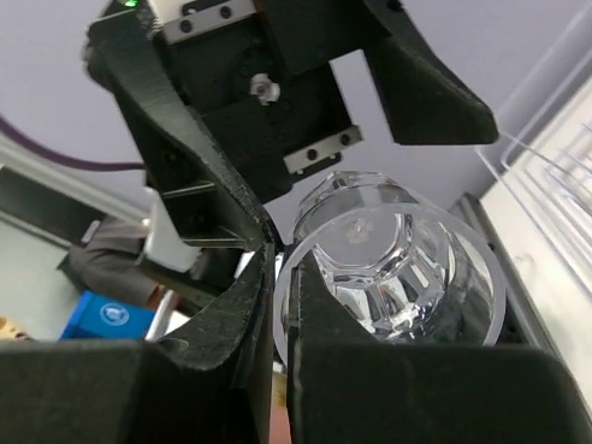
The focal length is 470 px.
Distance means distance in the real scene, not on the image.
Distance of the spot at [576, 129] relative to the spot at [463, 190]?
~8.1 in

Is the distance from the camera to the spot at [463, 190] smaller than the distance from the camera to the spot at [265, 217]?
no

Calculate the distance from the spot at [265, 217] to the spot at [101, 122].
approx 26.1 in

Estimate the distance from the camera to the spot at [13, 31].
Roughly 25.8 in from the viewpoint.

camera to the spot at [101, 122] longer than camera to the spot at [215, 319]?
yes

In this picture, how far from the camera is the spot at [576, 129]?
The camera is 23.6 in from the spot at [576, 129].

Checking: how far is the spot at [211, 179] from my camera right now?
Maybe 6.8 in.

